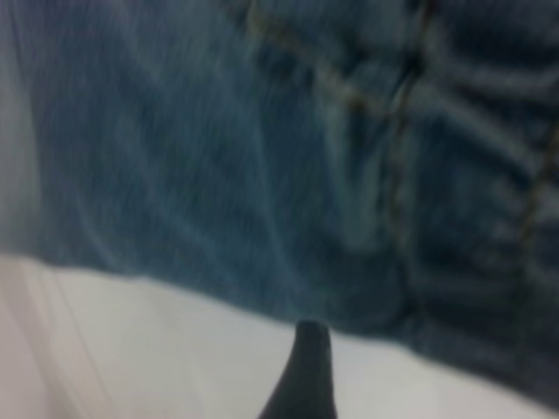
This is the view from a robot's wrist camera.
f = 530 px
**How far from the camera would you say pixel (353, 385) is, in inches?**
~8.0 inches.

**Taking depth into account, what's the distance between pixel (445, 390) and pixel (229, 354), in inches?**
~4.3 inches.

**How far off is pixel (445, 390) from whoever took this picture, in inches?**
~6.9 inches.

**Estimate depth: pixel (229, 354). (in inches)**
~10.0 inches.

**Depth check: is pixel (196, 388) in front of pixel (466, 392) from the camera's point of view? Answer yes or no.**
No.

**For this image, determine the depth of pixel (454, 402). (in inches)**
~6.9 inches.

